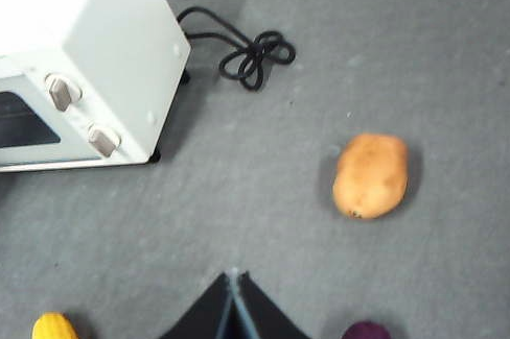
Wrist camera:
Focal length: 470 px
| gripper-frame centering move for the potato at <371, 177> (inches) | right 4.7 / down 2.6 |
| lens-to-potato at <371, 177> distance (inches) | 16.4 |
